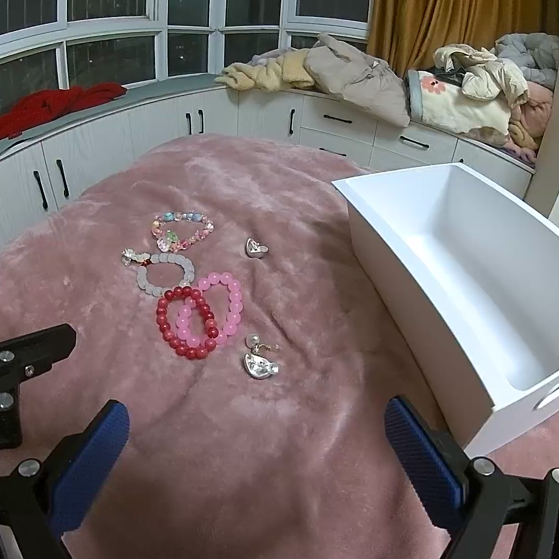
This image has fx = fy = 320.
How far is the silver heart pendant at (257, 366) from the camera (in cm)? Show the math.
Actual size ≈ 2.7 cm
Edges: (243, 360), (273, 374)
Apparent size = √((273 - 243)² + (374 - 360)²) = 33 px
Distance from the camera = focal length × actual size / apparent size = 320 × 2.7 / 33 = 26.2 cm
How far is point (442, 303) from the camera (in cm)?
16.5
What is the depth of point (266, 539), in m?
0.16
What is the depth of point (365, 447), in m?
0.20
